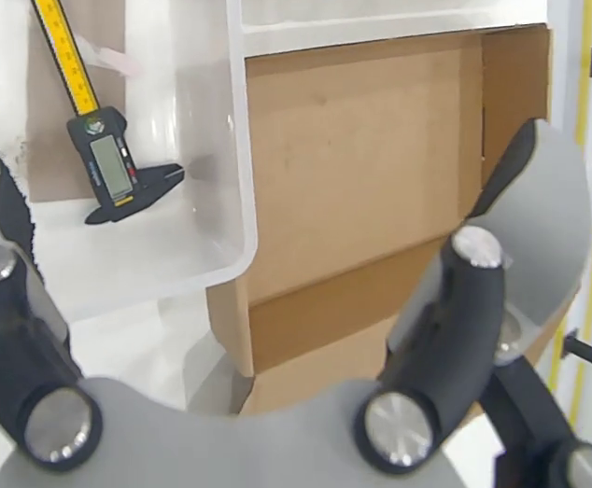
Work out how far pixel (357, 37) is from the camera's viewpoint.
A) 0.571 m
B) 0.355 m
B) 0.355 m
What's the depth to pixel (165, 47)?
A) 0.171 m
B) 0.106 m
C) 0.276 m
C) 0.276 m
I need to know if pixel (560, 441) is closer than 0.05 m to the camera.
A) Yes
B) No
B) No
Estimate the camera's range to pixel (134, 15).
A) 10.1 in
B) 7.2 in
A) 10.1 in
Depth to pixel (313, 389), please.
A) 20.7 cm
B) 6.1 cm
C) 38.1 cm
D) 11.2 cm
C) 38.1 cm
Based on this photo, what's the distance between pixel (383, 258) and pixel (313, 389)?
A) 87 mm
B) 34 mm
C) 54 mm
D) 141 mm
D) 141 mm
